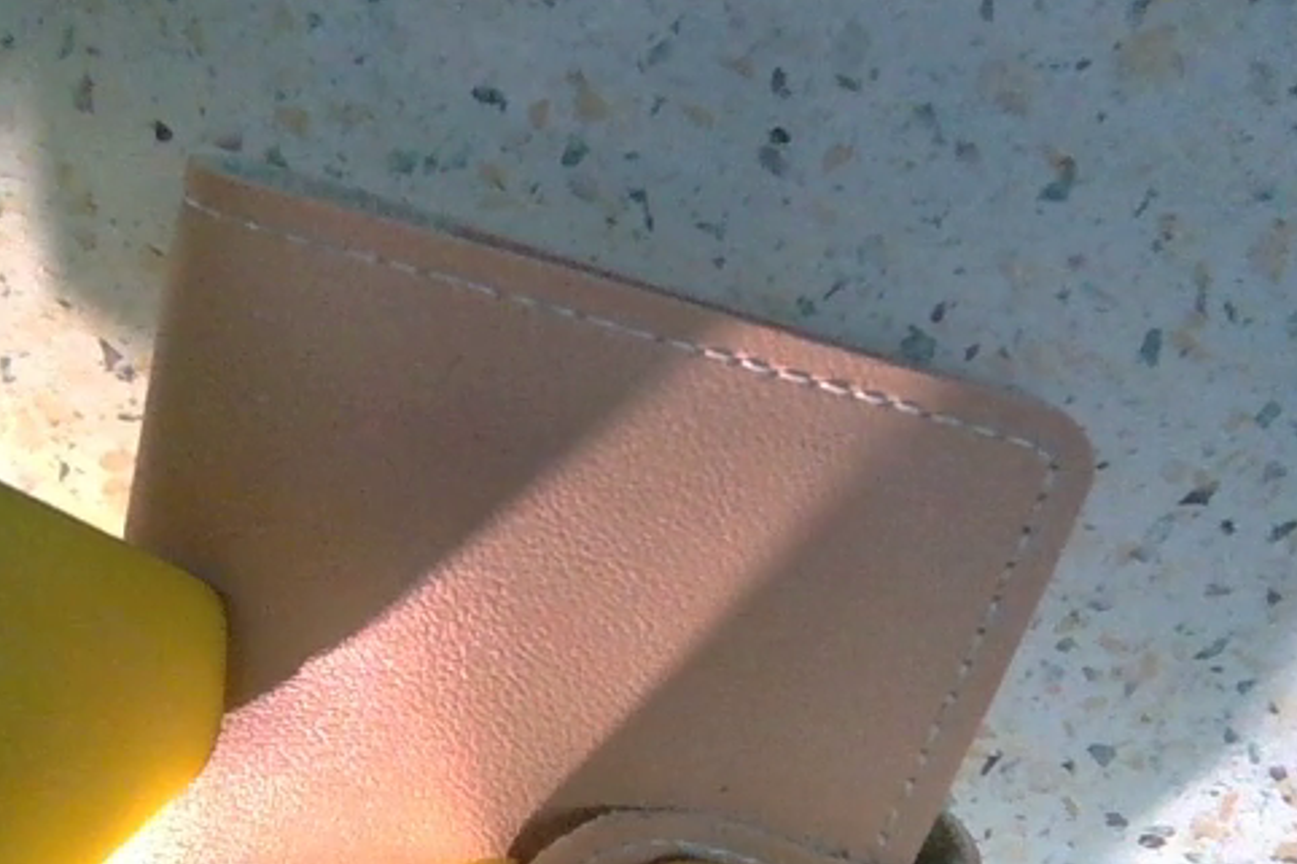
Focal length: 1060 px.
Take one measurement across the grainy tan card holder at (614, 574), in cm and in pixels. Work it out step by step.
True size ~ 7.0 cm
Edges: (233, 617), (960, 826)
Size in the image = sqrt((960 - 233)**2 + (826 - 617)**2) = 756 px
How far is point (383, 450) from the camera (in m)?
0.081
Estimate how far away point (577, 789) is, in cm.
9.0
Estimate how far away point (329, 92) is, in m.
0.089
